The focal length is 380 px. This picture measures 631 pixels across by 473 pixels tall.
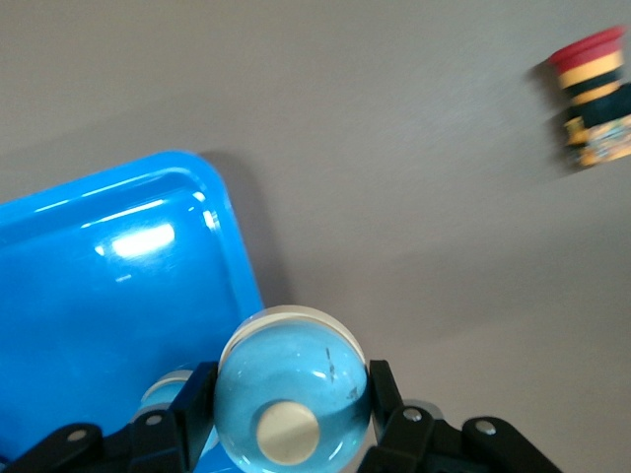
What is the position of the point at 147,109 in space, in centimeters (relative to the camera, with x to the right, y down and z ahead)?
(-12.6, -9.5, 28.0)

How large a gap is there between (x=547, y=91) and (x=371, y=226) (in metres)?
0.154

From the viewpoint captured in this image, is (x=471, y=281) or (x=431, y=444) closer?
(x=431, y=444)

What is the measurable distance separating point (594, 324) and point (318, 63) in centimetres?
27.5

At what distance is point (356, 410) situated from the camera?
128 mm

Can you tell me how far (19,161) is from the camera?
0.943 feet

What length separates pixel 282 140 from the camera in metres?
0.276

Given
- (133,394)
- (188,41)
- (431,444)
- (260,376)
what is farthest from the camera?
(133,394)

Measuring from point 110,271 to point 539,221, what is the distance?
0.319 m

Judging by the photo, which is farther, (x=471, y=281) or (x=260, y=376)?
(x=471, y=281)

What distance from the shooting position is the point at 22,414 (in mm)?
304

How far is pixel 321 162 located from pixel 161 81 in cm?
13.2

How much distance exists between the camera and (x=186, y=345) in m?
0.291

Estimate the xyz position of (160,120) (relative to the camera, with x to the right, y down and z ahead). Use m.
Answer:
(-0.116, -0.087, 0.280)

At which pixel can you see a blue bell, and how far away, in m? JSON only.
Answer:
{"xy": [292, 392], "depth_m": 0.122}

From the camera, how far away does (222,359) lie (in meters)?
0.148

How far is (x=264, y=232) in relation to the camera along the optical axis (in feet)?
0.927

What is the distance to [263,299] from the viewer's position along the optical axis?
0.941 ft
